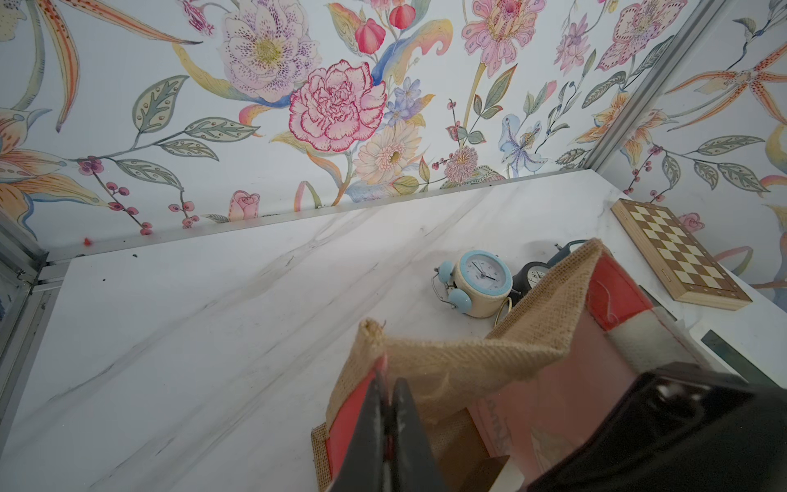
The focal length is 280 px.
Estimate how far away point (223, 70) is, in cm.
33.1
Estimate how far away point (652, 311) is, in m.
0.157
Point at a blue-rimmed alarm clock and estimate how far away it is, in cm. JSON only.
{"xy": [476, 281], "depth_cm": 39.1}
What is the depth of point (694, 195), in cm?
63.4
